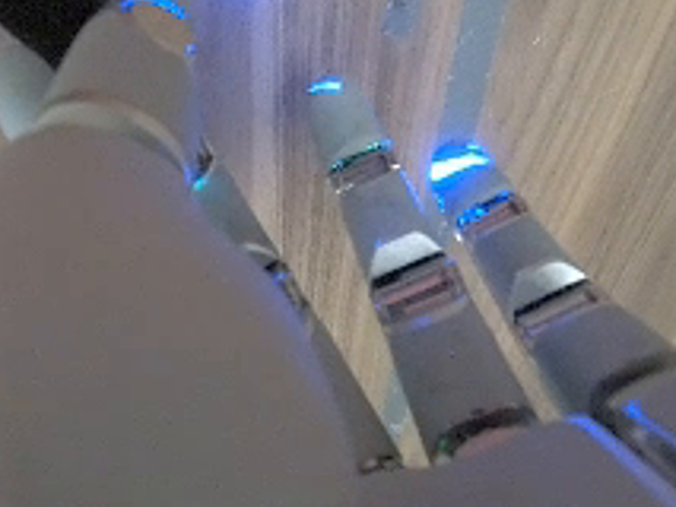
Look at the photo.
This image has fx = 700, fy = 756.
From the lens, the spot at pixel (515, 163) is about 31.6 centimetres away.
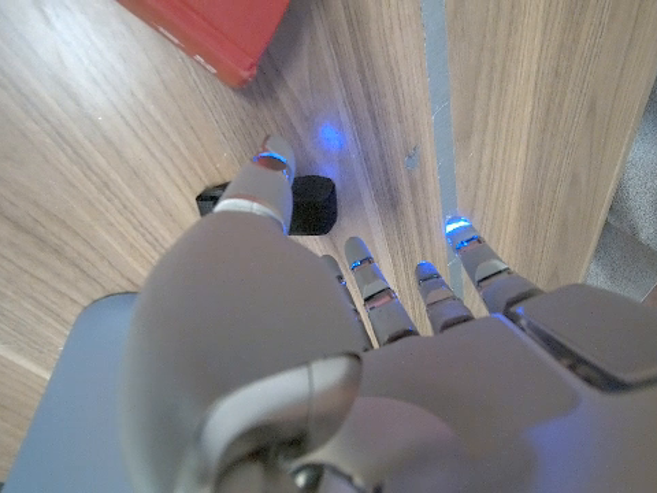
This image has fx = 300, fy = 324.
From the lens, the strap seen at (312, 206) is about 18.9 centimetres away.
